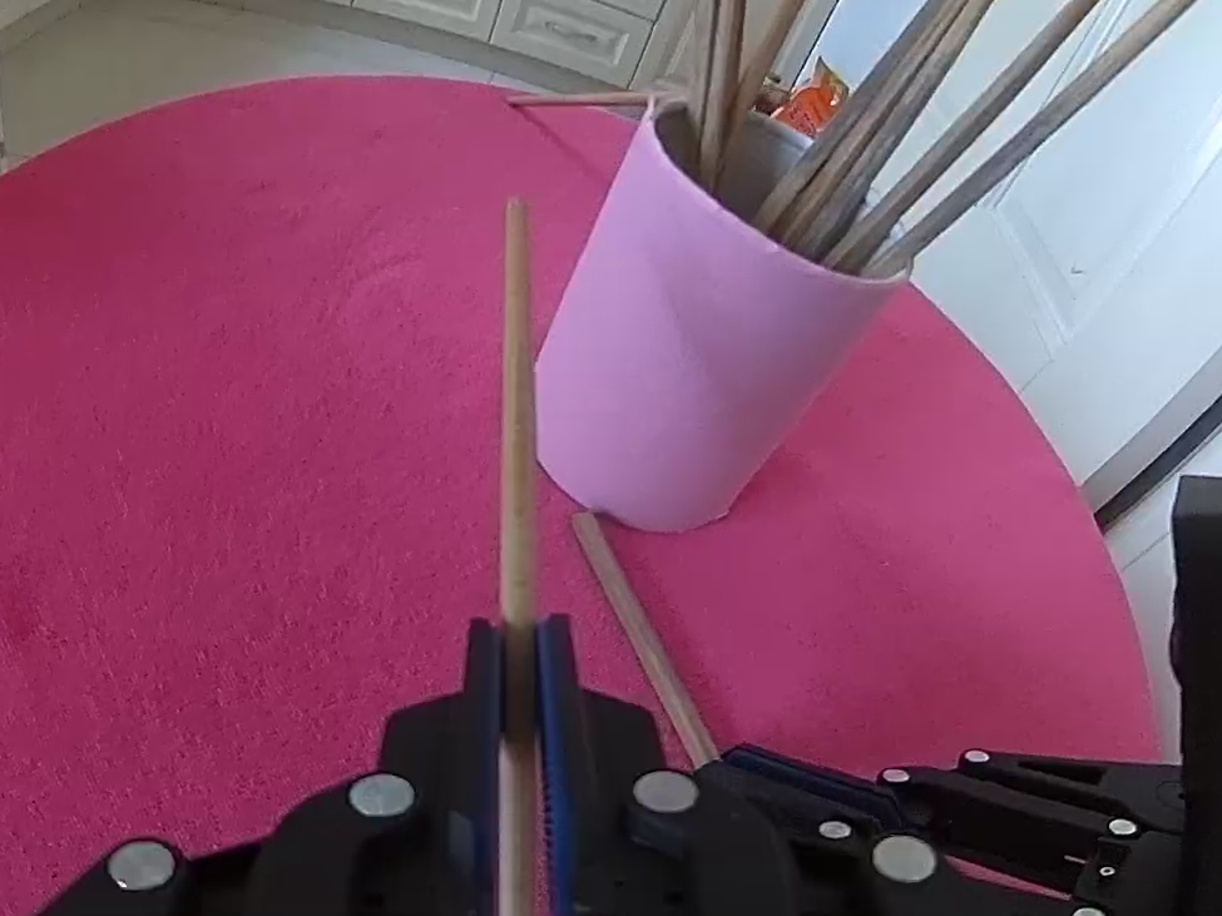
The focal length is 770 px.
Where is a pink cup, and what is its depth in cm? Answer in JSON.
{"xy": [693, 337], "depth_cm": 18.3}
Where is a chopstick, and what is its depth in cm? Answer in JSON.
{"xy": [679, 709], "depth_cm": 20.4}
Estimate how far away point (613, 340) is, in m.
0.20
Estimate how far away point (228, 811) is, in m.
0.16
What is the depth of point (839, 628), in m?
0.24
